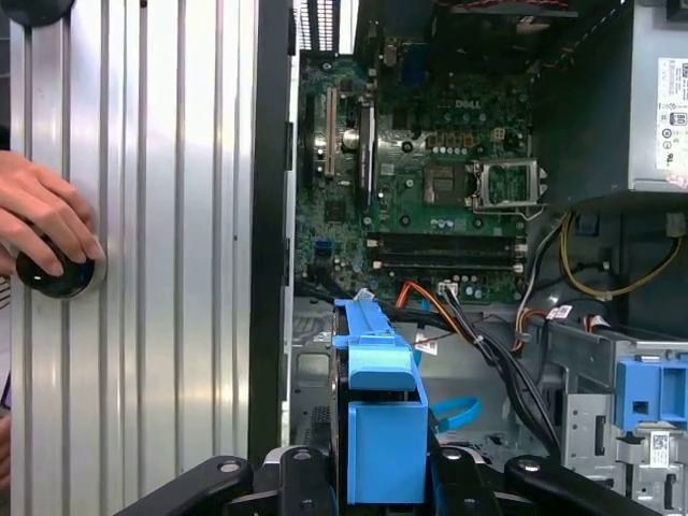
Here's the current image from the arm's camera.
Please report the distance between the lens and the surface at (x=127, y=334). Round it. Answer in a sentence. That's 45 centimetres.
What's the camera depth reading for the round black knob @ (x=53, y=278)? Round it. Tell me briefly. Roughly 40 centimetres.
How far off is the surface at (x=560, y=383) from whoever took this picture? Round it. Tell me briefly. Approximately 45 centimetres.
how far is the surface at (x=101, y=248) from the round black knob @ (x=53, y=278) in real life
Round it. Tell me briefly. ~6 centimetres
